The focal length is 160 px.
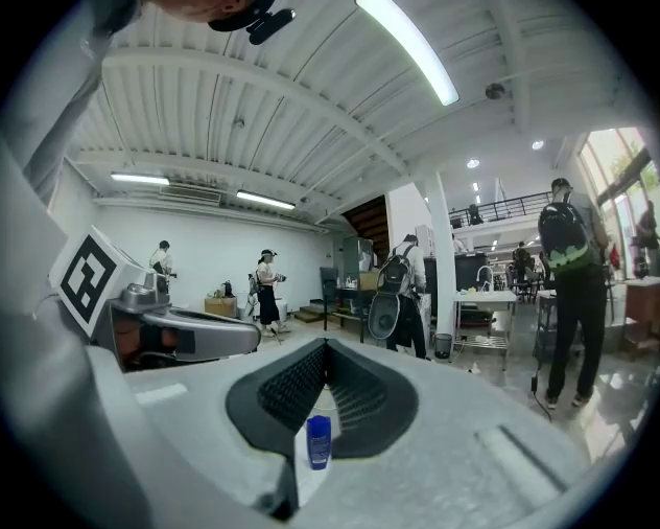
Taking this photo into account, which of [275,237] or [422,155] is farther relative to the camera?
[275,237]

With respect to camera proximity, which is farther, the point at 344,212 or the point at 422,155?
the point at 344,212

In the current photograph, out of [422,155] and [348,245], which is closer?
[422,155]

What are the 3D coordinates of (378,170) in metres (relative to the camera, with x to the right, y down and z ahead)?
(0.857, -1.640, 2.476)

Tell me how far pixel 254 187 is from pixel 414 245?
3.069 meters

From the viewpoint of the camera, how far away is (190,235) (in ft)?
9.432

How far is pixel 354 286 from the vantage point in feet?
9.715

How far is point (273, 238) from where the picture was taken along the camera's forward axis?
4.125m

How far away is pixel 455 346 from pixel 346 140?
3.172m

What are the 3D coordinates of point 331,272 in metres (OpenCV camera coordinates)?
(0.048, 0.247, 4.952)

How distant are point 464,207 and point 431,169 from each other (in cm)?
519.3

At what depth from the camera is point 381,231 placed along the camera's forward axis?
3.916 metres

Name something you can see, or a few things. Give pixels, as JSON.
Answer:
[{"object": "bottle", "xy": [319, 440]}]

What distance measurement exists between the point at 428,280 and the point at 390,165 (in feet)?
6.533

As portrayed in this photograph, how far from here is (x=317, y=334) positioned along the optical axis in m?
2.780

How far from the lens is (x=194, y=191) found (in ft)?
7.651

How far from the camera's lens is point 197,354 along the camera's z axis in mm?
89

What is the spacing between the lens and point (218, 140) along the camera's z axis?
1532mm
